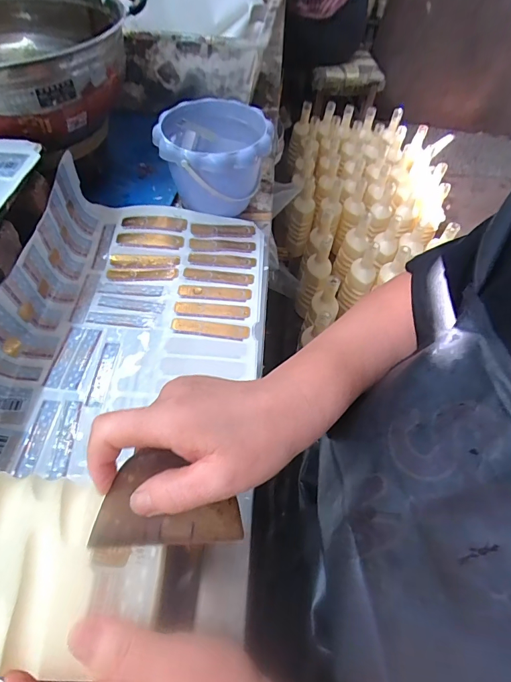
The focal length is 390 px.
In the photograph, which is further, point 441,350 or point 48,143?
point 48,143

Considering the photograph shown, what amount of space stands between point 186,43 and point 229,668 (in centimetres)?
77.1

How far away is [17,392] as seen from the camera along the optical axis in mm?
394

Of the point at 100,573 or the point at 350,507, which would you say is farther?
the point at 350,507

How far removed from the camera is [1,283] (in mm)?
386

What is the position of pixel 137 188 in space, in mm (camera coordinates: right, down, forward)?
(-184, -235, 611)

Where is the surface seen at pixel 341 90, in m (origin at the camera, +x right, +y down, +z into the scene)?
(0.366, -1.071, 1.767)

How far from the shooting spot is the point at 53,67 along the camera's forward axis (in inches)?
17.16

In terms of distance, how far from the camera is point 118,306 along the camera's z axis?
0.48 meters

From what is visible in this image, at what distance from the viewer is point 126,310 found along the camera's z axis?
1.559ft

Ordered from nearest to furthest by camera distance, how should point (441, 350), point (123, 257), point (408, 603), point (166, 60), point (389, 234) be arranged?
point (408, 603)
point (441, 350)
point (123, 257)
point (166, 60)
point (389, 234)

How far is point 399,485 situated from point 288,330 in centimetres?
94.8

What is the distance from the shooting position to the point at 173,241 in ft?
1.78

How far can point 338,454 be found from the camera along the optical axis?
10.34 inches

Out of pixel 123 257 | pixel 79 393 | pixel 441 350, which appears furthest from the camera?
pixel 123 257

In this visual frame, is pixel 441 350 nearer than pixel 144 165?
Yes

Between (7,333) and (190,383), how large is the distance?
0.28m

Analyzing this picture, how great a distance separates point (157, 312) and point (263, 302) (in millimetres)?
133

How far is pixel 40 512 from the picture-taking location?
0.21m

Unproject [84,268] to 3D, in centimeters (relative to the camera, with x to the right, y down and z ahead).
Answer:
(-22.7, -9.5, 51.2)

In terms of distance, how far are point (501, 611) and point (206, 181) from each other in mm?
493

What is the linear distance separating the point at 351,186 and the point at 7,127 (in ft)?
3.49

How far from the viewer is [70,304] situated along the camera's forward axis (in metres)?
0.48
